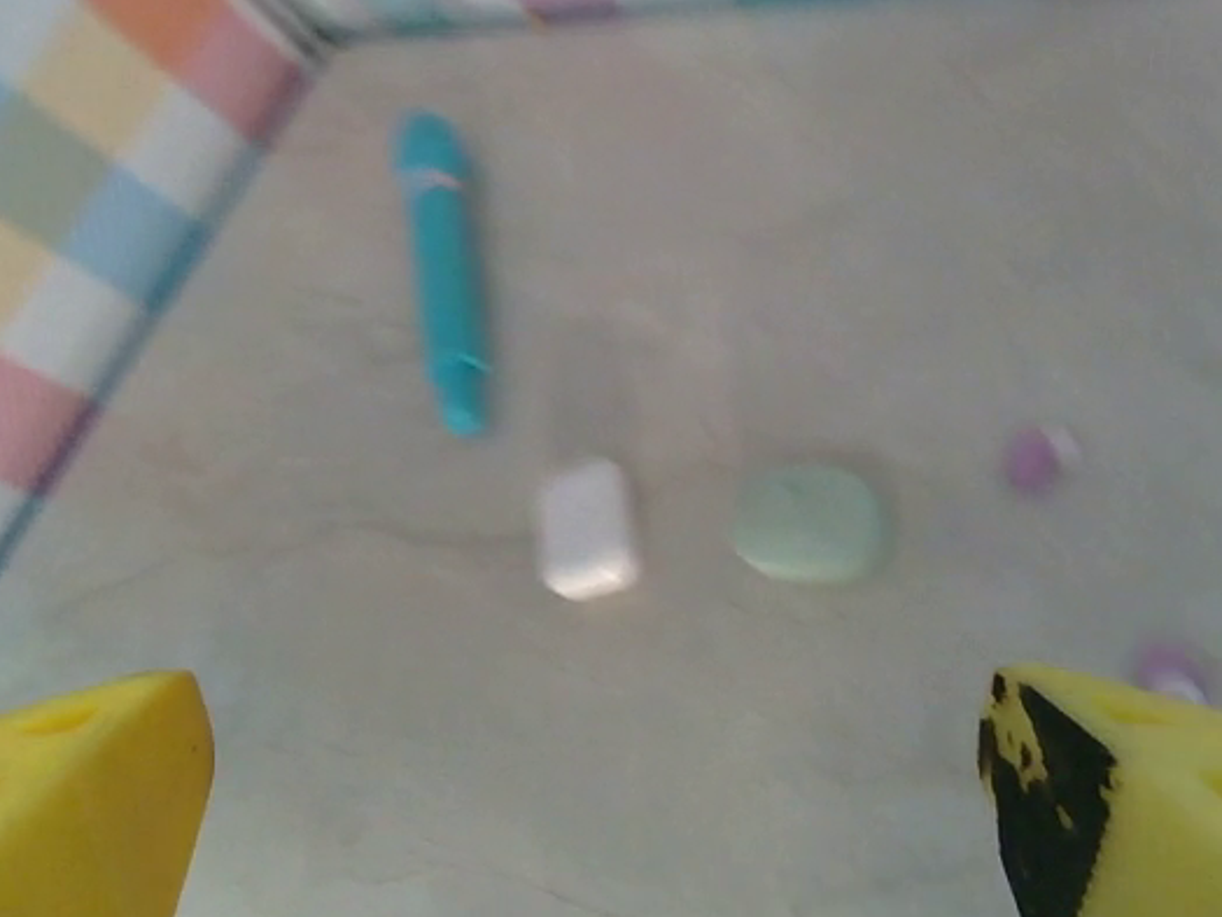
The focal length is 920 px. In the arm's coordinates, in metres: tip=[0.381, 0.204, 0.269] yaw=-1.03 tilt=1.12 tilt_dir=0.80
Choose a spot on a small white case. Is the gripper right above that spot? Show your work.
Small white case: at (584, 526)
Going straight down, the gripper lands at: (986, 898)
Gap right in the image ≈ -0.127 m
Gap up in the image ≈ 0.145 m
Image right, in the arm's axes = (cos(yaw), sin(yaw)) = (cos(-1.03), sin(-1.03)) = (0.515, -0.857)
Image up, in the arm's axes = (-sin(yaw), cos(yaw)) = (0.857, 0.515)
Move = gap right · image right + gap up · image up = -0.127 · (0.515, -0.857) + 0.145 · (0.857, 0.515) = (0.059, 0.184) m
New position = tip + move = (0.381, 0.204) + (0.059, 0.184) = (0.440, 0.388) m
Length of the move = √(0.059² + 0.184²) = 0.193 m
Lined up (within 0.02 m)? 0.193 ≥ 0.02, so no
